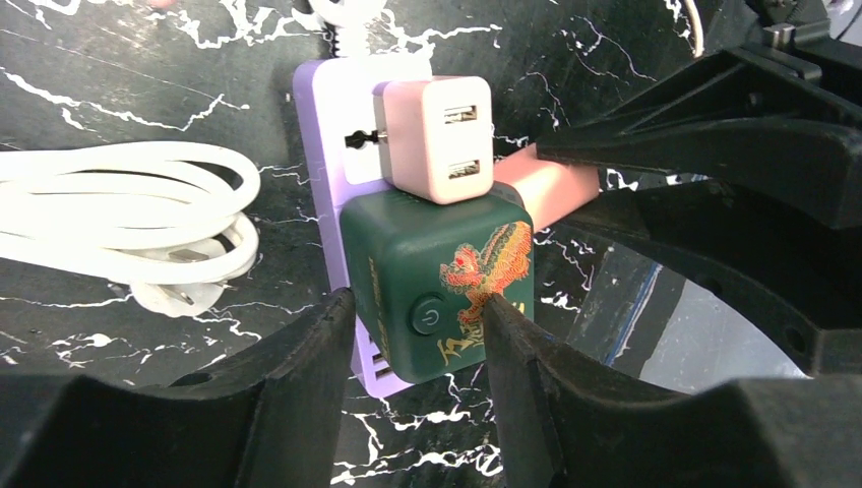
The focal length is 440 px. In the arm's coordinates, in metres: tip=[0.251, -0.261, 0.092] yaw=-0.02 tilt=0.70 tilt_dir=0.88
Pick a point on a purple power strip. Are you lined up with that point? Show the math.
Purple power strip: pixel (336, 81)
Going straight down, the gripper lands at: (415, 300)
Gap right in the image ≈ -0.008 m
Gap up in the image ≈ 0.070 m
Image right, in the arm's axes = (cos(yaw), sin(yaw)) = (cos(-0.02), sin(-0.02)) = (1.000, -0.020)
Image up, in the arm's axes = (-sin(yaw), cos(yaw)) = (0.020, 1.000)
Move = gap right × image right + gap up × image up = -0.008 × (1.000, -0.020) + 0.070 × (0.020, 1.000) = (-0.007, 0.070) m
New position = tip + move = (0.251, -0.261) + (-0.007, 0.070) = (0.244, -0.191) m
Length of the move = √((-0.007)² + 0.070²) = 0.070 m
Lined up (within 0.02 m)? 0.070 ≥ 0.02, so no
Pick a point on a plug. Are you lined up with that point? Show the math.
Plug: pixel (435, 129)
Going straight down, the gripper lands at: (415, 300)
Gap right in the image ≈ 0.010 m
Gap up in the image ≈ 0.055 m
Image right, in the arm's axes = (cos(yaw), sin(yaw)) = (cos(-0.02), sin(-0.02)) = (1.000, -0.020)
Image up, in the arm's axes = (-sin(yaw), cos(yaw)) = (0.020, 1.000)
Move = gap right × image right + gap up × image up = 0.010 × (1.000, -0.020) + 0.055 × (0.020, 1.000) = (0.011, 0.055) m
New position = tip + move = (0.251, -0.261) + (0.011, 0.055) = (0.262, -0.206) m
Length of the move = √(0.011² + 0.055²) = 0.056 m
Lined up (within 0.02 m)? 0.056 ≥ 0.02, so no
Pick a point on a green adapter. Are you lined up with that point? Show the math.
Green adapter: pixel (435, 256)
Going straight down, the gripper lands at: (415, 300)
Gap right in the image ≈ 0.003 m
Gap up in the image ≈ 0.018 m
Image right, in the arm's axes = (cos(yaw), sin(yaw)) = (cos(-0.02), sin(-0.02)) = (1.000, -0.020)
Image up, in the arm's axes = (-sin(yaw), cos(yaw)) = (0.020, 1.000)
Move = gap right × image right + gap up × image up = 0.003 × (1.000, -0.020) + 0.018 × (0.020, 1.000) = (0.003, 0.018) m
New position = tip + move = (0.251, -0.261) + (0.003, 0.018) = (0.254, -0.243) m
Length of the move = √(0.003² + 0.018²) = 0.018 m
Lined up (within 0.02 m)? 0.018 < 0.02, so yes
